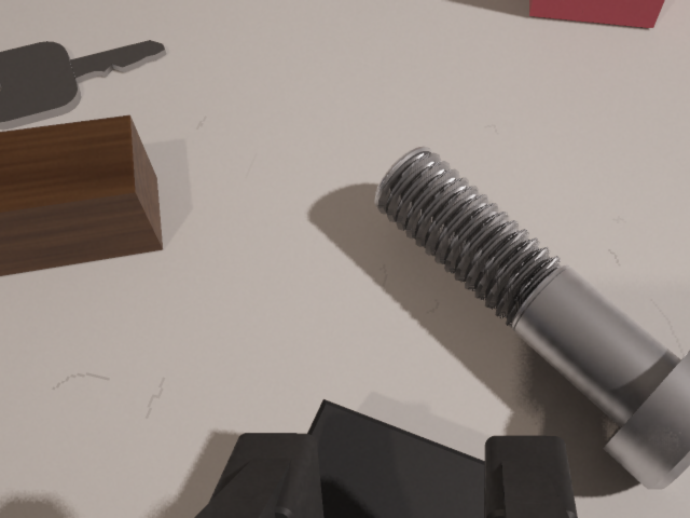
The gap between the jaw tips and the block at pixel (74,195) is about 0.103 m.
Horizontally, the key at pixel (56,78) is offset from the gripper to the left.
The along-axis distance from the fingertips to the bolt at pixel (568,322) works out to 0.057 m.
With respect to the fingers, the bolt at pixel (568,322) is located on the right.
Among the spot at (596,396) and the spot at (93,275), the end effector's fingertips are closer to the spot at (596,396).
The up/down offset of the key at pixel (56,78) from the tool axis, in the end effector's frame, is 0.034 m up.
